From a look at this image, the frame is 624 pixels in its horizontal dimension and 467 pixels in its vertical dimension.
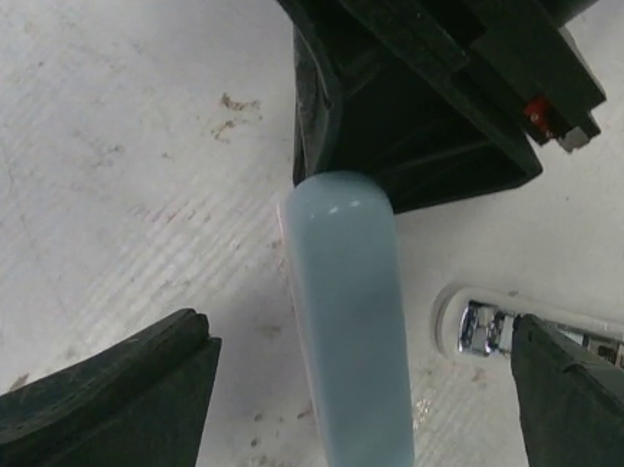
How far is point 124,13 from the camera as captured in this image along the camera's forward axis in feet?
0.781

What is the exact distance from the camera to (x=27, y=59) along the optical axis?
0.234 meters

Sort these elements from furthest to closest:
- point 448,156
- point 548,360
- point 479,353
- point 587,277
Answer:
point 587,277, point 479,353, point 448,156, point 548,360

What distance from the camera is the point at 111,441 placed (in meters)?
0.098

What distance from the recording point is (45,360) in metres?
0.226

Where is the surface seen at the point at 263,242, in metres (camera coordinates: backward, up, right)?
(-0.235, -0.004, -0.017)

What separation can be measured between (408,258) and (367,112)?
0.094 meters

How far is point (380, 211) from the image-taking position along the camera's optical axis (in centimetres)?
16.7

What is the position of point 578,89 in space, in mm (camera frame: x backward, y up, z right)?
(-137, 33, 61)

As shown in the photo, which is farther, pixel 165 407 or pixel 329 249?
pixel 329 249

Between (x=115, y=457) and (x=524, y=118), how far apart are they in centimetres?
12.0

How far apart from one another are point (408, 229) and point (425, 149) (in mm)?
74

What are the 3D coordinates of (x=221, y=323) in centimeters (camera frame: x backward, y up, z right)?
(-23.1, -3.3, -3.2)

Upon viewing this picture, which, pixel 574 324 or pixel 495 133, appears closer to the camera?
pixel 495 133

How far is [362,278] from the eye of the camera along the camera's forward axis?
17.2 cm

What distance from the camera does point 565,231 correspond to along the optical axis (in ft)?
0.802

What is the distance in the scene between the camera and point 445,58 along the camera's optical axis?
5.05 inches

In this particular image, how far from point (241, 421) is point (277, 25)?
0.491 ft

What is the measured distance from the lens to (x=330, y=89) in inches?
5.41

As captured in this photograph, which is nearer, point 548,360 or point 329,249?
point 548,360

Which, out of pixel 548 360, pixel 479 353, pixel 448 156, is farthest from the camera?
pixel 479 353

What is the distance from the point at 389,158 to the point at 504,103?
1.44 inches

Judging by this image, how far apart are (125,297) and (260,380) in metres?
0.057
